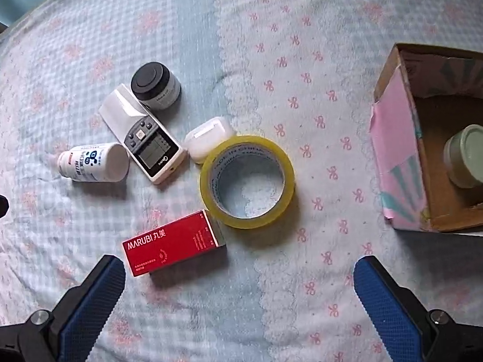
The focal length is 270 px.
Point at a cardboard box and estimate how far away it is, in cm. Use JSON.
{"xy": [430, 91], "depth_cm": 25.1}
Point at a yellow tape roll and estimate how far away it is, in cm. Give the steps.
Position in the image: (238, 147)
Edge pixels: (199, 182), (294, 182)
Apparent span = 294 − 199 = 95 px
Real span ≈ 9.5 cm
Depth = focal length × real span / apparent span = 270 × 9.5 / 95 = 27.0 cm
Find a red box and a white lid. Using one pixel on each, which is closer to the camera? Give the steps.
Red box: at (191, 235), depth ≈ 26.7 cm
White lid: at (213, 131), depth ≈ 30.4 cm
Compare the depths: 26.7 < 30.4
Closer to the camera: red box
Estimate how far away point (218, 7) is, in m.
0.351
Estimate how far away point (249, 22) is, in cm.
33.6
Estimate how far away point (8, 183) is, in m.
0.380
